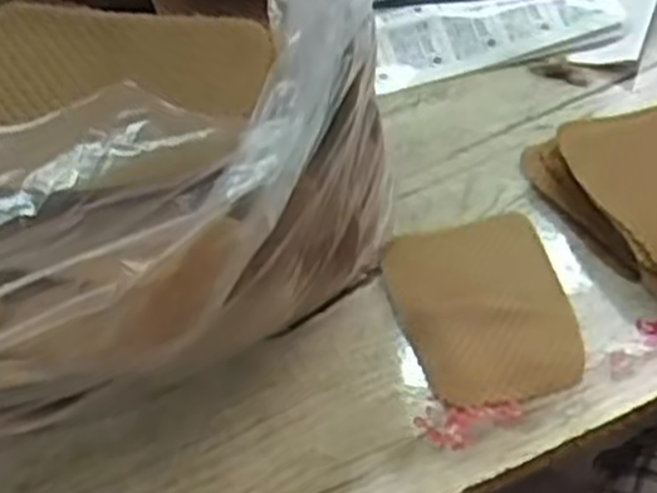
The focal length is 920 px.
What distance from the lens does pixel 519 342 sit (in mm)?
481

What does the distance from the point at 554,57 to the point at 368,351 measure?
0.275 meters

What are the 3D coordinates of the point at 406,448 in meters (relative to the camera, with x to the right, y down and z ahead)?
(0.038, 0.099, 0.450)

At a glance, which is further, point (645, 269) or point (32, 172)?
point (645, 269)

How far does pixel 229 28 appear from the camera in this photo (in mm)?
389

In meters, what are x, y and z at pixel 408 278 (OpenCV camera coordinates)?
(0.045, 0.018, 0.517)

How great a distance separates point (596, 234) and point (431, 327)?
11.2cm

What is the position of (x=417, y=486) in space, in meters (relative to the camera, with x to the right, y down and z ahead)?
(0.042, 0.113, 0.433)

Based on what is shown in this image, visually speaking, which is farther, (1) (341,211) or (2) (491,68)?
(2) (491,68)

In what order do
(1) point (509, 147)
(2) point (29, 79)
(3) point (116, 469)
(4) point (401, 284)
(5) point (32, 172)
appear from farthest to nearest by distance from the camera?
(1) point (509, 147)
(4) point (401, 284)
(3) point (116, 469)
(2) point (29, 79)
(5) point (32, 172)

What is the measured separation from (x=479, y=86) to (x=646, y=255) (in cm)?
20.4

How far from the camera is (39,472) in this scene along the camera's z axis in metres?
0.460

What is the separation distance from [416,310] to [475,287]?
0.037 metres

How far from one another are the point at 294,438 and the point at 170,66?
19.3cm

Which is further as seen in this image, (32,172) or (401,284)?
(401,284)

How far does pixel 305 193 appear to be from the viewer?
0.411m

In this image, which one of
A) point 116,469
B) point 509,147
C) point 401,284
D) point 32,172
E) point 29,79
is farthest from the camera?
point 509,147

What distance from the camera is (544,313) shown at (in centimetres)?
49.4

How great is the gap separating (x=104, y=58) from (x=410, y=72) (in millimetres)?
293

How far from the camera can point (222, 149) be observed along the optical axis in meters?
0.314

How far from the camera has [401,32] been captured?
0.664 metres

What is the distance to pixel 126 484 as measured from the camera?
1.496ft

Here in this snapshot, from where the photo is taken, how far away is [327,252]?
47.3 cm
